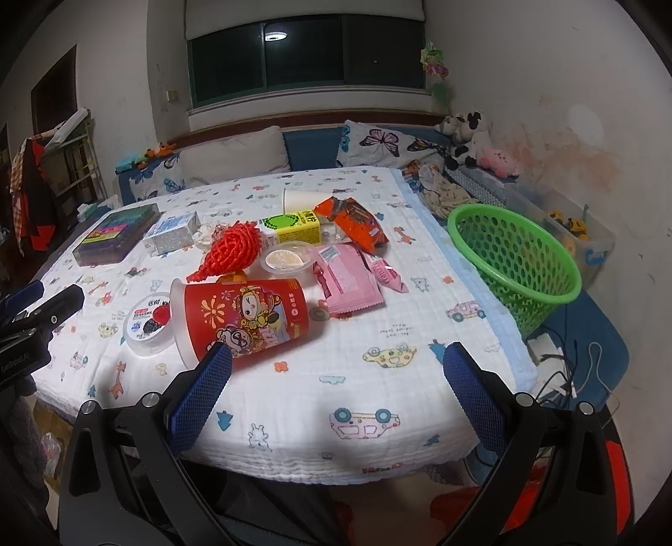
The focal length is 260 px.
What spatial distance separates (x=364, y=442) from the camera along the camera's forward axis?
0.172 m

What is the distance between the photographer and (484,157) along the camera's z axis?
3.585ft

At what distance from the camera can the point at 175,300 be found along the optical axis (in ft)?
0.584

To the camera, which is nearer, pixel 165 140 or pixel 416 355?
pixel 416 355

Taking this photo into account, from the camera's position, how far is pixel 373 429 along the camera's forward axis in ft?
0.584

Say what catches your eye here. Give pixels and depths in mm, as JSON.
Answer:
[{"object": "patterned cloth", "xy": [378, 403], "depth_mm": 194}, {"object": "green basket", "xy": [515, 269], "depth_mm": 479}, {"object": "red cup", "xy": [248, 313], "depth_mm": 200}]

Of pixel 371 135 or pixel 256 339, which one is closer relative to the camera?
pixel 256 339

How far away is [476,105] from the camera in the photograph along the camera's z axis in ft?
3.935

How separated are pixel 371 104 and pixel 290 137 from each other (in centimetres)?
96.6

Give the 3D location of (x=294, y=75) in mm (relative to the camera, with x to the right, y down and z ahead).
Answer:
(-371, -1641, 1705)

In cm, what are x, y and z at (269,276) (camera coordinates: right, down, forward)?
(-8.9, 0.8, 32.7)

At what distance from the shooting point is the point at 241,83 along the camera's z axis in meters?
1.677

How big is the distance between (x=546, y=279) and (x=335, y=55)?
7.356 ft

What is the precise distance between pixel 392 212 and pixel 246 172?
1.017 meters

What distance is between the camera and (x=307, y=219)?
0.359m

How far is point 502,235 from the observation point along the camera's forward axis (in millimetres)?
472

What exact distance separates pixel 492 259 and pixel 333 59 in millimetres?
2123

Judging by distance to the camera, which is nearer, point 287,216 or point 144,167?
point 287,216
